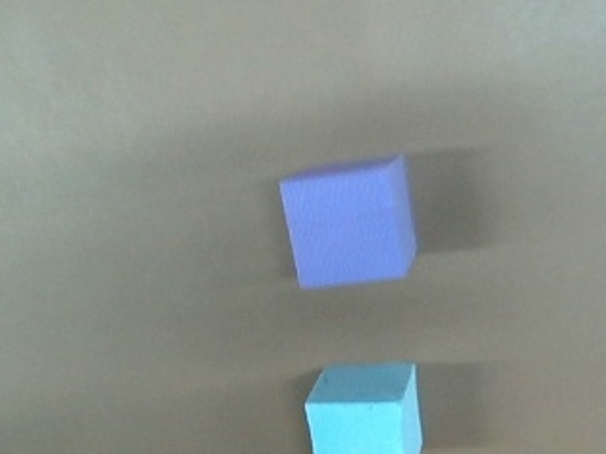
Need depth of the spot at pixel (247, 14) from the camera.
45.9cm.
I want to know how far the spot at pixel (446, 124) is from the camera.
44.2cm or so.
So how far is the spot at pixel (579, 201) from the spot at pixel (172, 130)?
Somewhere around 25.5cm.
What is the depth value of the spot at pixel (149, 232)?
About 51.0cm from the camera.
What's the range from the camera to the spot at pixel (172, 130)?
Looks like 48.9cm.
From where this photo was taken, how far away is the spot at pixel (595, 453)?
About 46.1cm.
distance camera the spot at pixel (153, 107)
It's 48.9cm away.
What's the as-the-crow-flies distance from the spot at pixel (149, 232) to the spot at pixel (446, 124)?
~20.7cm
